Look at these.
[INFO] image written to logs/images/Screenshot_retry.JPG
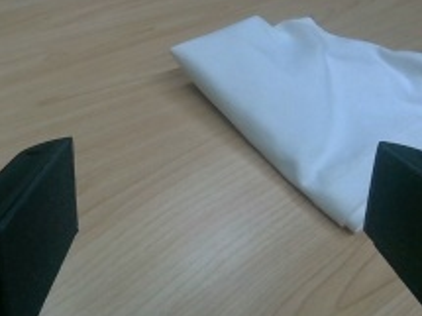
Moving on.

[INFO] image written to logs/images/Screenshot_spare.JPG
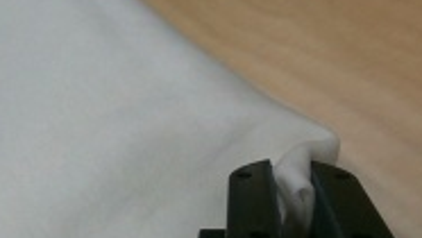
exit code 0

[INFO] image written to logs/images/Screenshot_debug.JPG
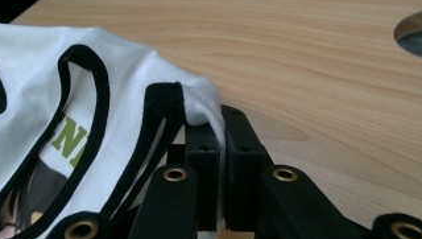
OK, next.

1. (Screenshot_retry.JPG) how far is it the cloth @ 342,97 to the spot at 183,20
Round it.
19 centimetres.
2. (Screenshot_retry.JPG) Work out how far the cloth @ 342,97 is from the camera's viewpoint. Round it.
30 centimetres.
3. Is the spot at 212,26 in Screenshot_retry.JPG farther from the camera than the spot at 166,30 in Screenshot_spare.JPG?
Yes.
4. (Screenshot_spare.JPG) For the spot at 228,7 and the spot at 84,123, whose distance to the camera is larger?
The spot at 228,7.
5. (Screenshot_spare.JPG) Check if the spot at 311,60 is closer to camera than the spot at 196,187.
No.
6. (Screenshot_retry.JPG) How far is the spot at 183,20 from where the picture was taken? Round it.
42 centimetres.
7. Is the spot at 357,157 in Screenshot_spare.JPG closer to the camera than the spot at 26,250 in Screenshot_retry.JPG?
No.
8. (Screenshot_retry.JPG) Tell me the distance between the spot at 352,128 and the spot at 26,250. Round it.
25 centimetres.
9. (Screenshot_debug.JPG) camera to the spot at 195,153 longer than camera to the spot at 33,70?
No.
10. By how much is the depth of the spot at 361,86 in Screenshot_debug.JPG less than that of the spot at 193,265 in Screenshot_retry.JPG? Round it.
4 centimetres.
